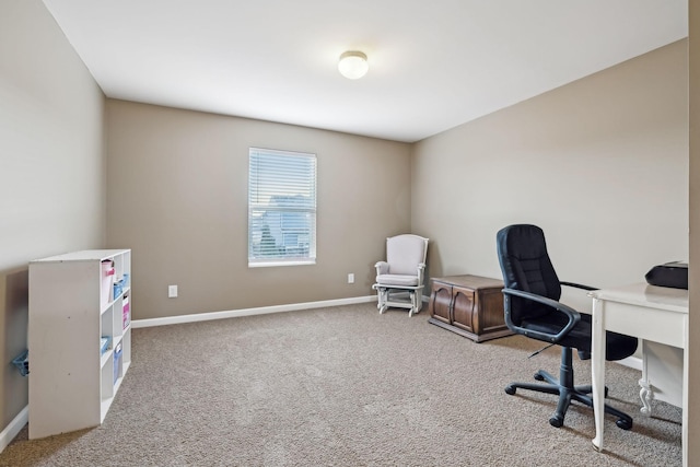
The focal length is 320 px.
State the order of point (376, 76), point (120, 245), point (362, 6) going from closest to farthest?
point (362, 6) < point (376, 76) < point (120, 245)

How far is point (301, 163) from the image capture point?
4270 millimetres

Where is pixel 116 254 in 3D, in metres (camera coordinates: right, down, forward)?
(-1.59, 0.14, 2.21)

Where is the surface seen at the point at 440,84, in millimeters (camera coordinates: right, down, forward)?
(835, -1376, 3004)

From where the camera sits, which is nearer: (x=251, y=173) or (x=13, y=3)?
(x=13, y=3)

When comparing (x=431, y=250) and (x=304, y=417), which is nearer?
(x=304, y=417)

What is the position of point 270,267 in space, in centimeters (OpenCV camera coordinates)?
(-99, 42, 406)

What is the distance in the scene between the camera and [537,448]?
159 centimetres

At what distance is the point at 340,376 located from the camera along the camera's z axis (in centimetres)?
236

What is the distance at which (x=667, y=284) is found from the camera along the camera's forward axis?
68.3 inches

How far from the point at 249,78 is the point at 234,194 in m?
1.43

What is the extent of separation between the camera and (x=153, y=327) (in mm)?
3445

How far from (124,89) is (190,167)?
922 mm

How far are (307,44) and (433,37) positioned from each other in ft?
2.93

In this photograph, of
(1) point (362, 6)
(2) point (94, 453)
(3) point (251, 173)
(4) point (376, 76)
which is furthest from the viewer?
(3) point (251, 173)

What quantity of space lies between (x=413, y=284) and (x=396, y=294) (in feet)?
2.29

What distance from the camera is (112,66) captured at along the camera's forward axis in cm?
267

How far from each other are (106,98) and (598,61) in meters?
4.49

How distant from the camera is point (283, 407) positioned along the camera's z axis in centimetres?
196

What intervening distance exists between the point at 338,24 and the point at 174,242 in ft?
9.15

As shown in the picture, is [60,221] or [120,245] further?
[120,245]

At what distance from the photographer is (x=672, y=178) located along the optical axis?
2314 millimetres

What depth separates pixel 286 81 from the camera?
2934 mm
